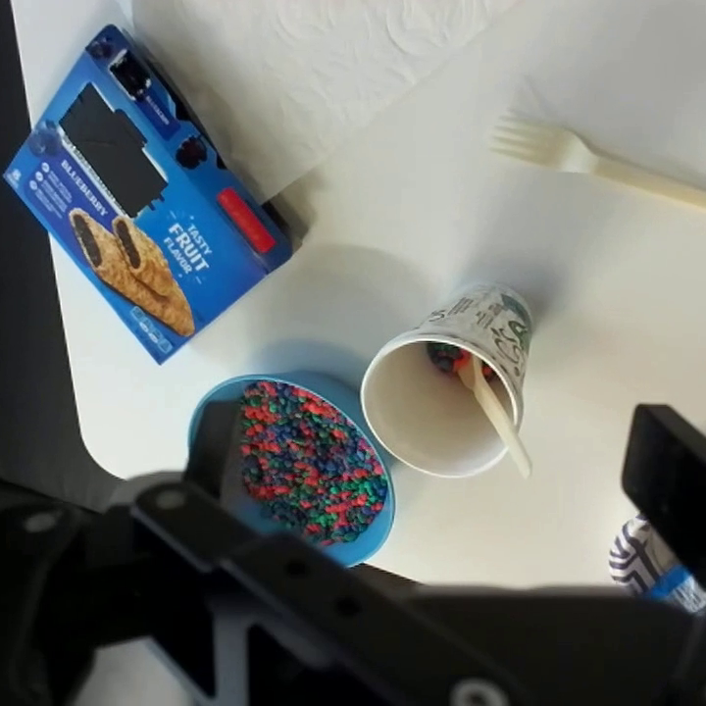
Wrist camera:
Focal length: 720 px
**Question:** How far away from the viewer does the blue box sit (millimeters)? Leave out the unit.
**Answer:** 520

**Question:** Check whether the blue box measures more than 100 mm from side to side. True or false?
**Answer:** true

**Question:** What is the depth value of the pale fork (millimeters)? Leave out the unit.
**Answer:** 411

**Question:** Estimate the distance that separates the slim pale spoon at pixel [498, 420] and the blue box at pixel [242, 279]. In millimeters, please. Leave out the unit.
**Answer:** 216

